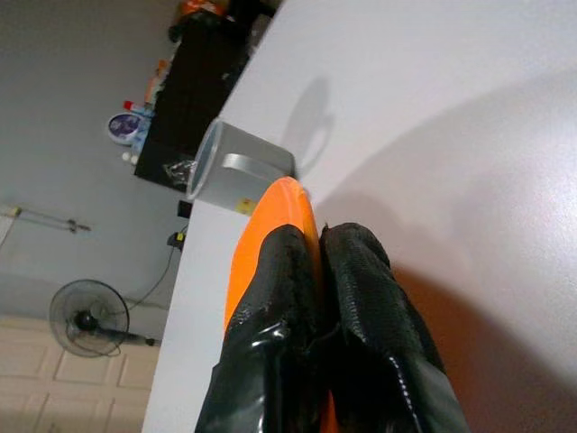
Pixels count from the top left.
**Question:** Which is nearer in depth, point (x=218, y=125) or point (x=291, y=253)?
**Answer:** Point (x=291, y=253)

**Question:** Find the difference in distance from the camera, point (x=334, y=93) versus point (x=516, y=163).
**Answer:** 187 mm

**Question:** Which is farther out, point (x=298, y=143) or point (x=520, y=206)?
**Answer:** Point (x=298, y=143)

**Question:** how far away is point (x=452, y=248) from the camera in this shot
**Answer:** 159 mm

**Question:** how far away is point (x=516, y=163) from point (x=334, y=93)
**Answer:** 212 mm

